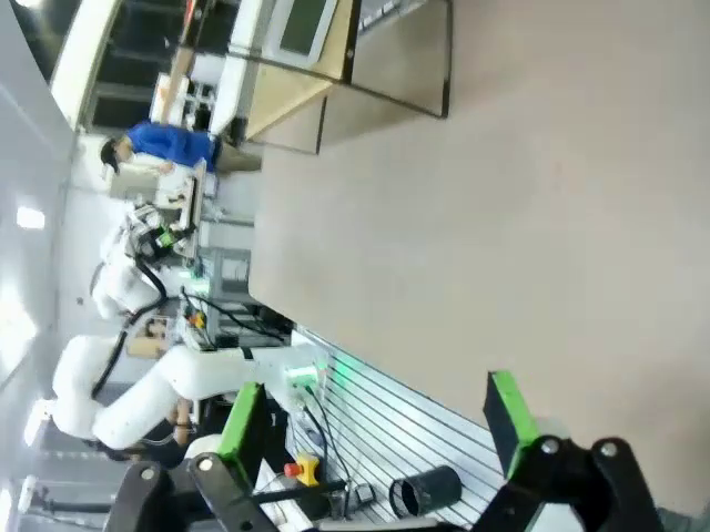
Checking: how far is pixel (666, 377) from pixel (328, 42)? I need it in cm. About 52.6 cm, straight-line.
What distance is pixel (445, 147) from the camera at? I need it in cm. I'd say 50.0 cm.
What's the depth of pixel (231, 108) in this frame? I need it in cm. About 175.6 cm.
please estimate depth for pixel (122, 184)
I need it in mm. Around 4843 mm.
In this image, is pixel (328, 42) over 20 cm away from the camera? yes
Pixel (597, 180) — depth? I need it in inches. About 12.5 in.
